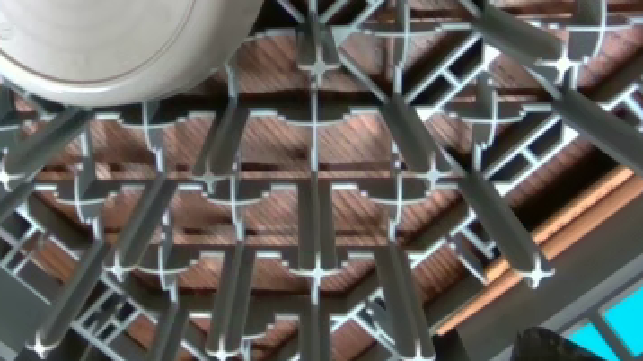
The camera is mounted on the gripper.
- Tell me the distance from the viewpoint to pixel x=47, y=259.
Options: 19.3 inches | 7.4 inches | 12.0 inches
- 12.0 inches
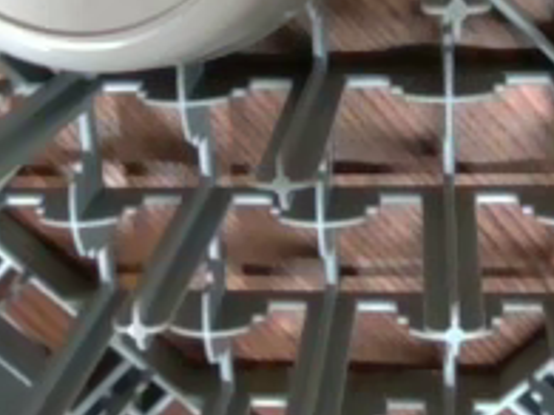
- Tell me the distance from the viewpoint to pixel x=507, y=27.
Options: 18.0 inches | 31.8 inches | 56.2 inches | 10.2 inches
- 10.2 inches
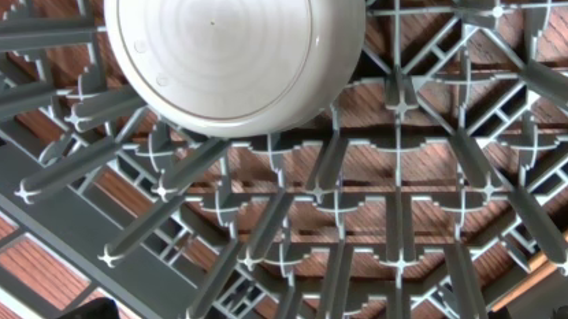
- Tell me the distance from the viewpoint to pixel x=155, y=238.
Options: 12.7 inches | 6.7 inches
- 12.7 inches
